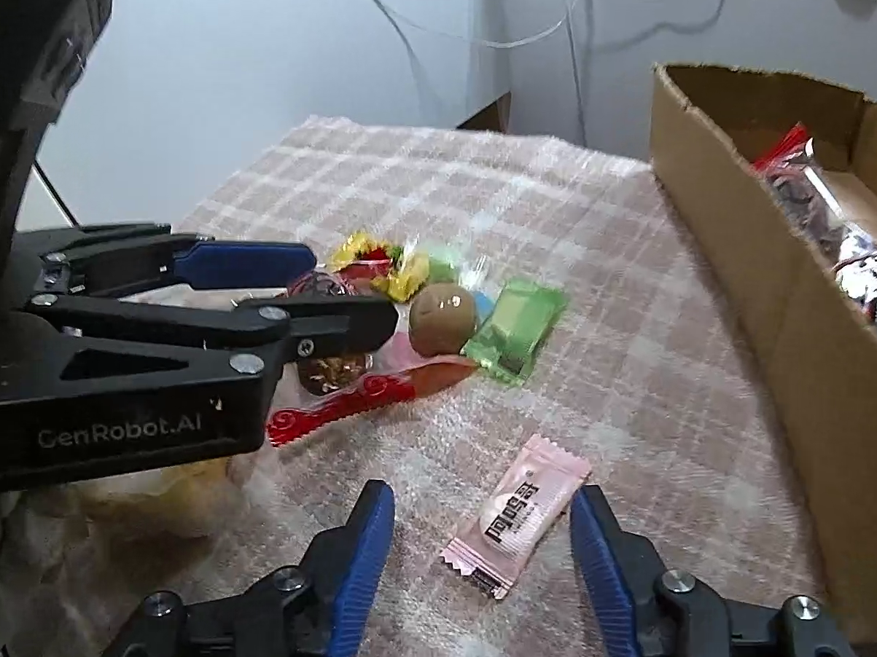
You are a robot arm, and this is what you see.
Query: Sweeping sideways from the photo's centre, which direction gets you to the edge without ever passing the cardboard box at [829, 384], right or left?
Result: left
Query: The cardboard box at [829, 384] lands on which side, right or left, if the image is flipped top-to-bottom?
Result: right
